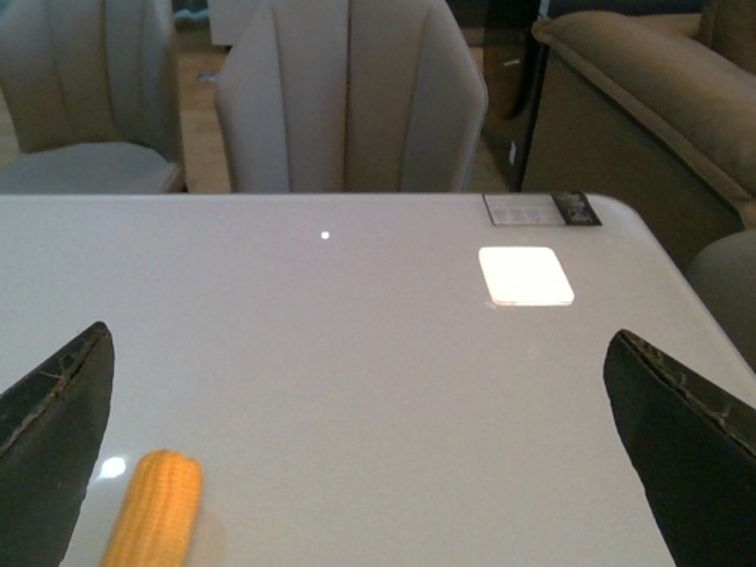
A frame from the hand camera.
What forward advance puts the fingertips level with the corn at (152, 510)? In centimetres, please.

About 15.7 centimeters

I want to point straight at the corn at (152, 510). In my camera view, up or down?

Down

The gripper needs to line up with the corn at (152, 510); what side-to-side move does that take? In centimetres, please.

10.9 centimeters to the left

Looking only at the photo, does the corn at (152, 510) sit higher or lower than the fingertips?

Lower

